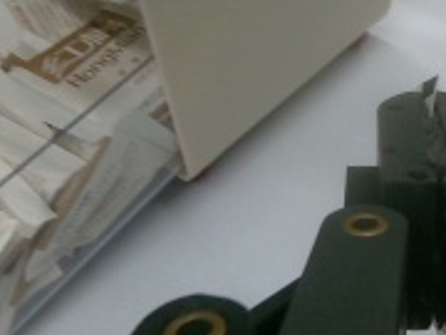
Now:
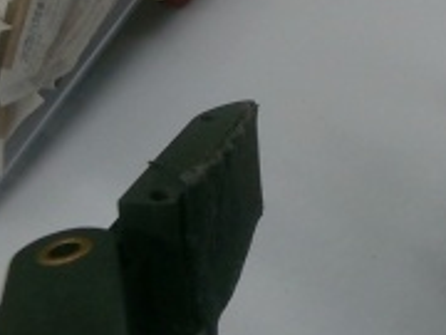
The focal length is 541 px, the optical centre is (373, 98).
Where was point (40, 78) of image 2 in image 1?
[64, 250]
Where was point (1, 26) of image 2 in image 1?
[48, 214]
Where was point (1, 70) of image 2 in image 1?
[34, 251]
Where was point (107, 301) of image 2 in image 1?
on the gripper
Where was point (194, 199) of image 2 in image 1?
on the gripper
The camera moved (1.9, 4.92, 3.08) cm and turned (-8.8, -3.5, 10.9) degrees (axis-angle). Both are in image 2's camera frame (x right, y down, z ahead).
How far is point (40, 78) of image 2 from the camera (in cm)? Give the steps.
Same point in image 1: (64, 250)
Lens distortion: small
With the camera's turn undone = (64, 250) rotated by (8.8, 3.5, -10.9) degrees = (141, 209)
Shift in y = 209 − 78 = 131 px
Pixels from centre = 209 − 98 = 111 px
Depth = (focal length × move down − pixels from centre × move ahead) ÷ shift = (541 × 4.92 − 111 × 3.08) ÷ 131 = (2661.72 − 341.88) ÷ 131 = 2319.84 ÷ 131 = 17.7 cm
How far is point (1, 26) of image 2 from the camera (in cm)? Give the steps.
Same point in image 1: (48, 214)
Lens distortion: small
With the camera's turn undone = (48, 214) rotated by (8.8, 3.5, -10.9) degrees = (118, 180)
Shift in y = 180 − 26 = 154 px
Pixels from centre = 180 − 98 = 82 px
Depth = (focal length × move down − pixels from centre × move ahead) ÷ shift = (541 × 4.92 − 82 × 3.08) ÷ 154 = (2661.72 − 252.56) ÷ 154 = 2409.16 ÷ 154 = 15.6 cm
